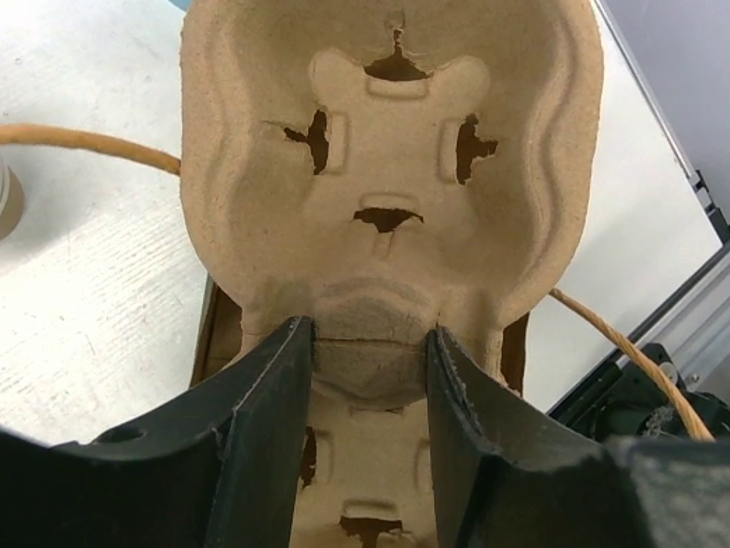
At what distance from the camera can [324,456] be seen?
0.561 ft

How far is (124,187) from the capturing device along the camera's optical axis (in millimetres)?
414

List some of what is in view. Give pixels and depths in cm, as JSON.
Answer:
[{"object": "carrier", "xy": [390, 139], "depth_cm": 17.5}]

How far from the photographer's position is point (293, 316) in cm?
15.2

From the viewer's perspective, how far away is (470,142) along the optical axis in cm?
17.0

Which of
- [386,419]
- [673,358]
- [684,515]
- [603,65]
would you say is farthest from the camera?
[673,358]

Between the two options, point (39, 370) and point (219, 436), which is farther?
point (39, 370)

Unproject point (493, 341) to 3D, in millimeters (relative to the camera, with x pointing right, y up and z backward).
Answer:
(34, -18, -146)

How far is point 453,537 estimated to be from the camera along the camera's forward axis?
8.4 cm

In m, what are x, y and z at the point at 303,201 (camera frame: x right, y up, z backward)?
(-0.019, 0.023, -0.174)

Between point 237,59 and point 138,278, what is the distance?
0.31 meters

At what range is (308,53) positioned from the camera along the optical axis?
16.7 cm

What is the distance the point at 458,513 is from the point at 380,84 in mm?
134

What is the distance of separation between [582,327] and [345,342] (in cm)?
44.1

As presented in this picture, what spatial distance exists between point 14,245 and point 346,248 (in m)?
0.33

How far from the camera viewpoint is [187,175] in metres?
0.15

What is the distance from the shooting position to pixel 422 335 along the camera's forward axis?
0.15 m

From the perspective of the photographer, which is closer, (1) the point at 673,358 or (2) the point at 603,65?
(2) the point at 603,65
